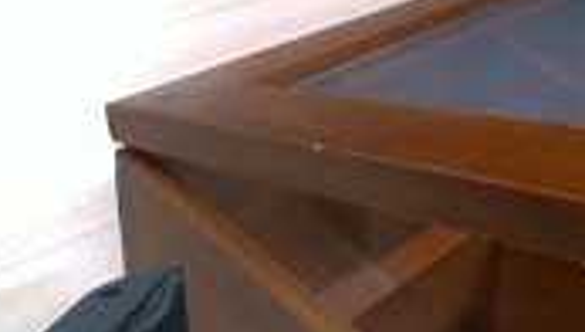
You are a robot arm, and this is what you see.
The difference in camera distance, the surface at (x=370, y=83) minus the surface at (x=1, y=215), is -1.7 in.
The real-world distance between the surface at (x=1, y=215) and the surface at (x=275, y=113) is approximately 4.7 in.
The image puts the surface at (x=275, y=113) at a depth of 5.8 in.
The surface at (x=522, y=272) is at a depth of 7.0 in.
